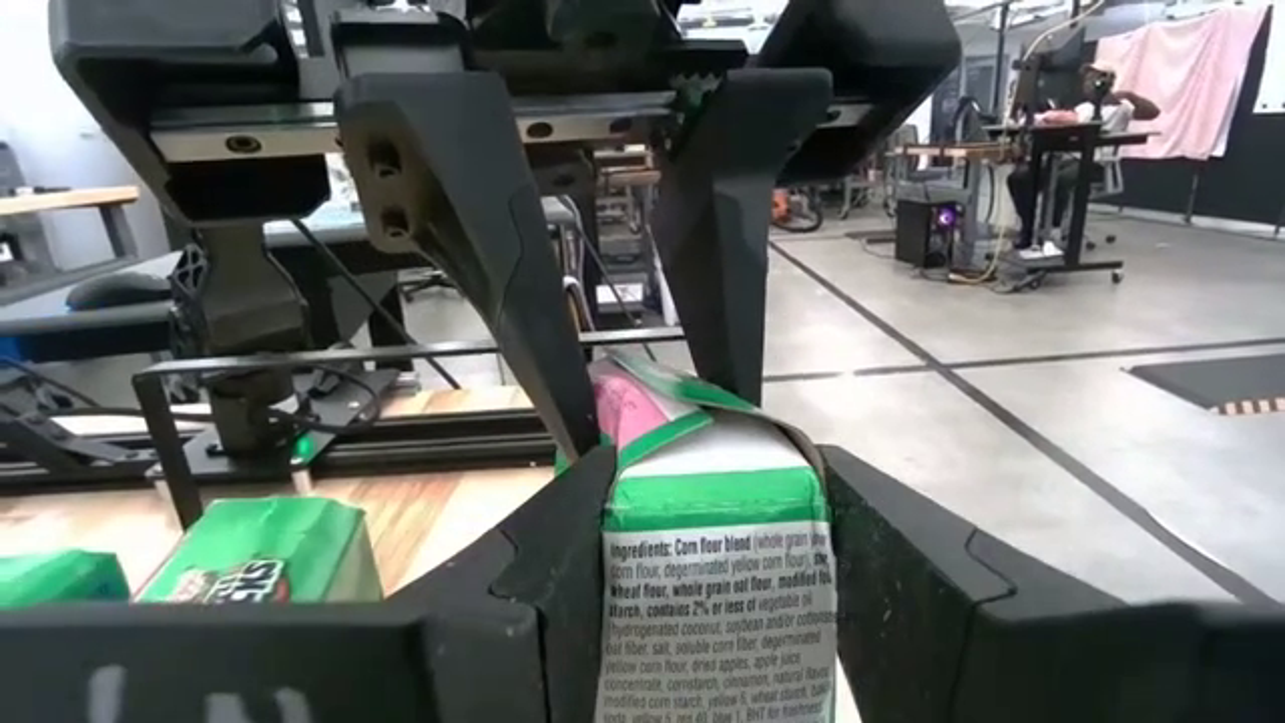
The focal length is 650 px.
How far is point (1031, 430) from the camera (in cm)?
219.7
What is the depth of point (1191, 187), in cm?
465.4
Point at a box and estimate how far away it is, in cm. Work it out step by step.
Pixel: (715, 583)
Edges: (606, 538), (831, 537)
Span in the image = √((831 − 606)² + (538 − 537)²) = 225 px
Actual span ≈ 3.2 cm
Distance = focal length × actual span ÷ span in the image = 650 × 3.2 ÷ 225 = 9.2 cm
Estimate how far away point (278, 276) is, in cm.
48.6
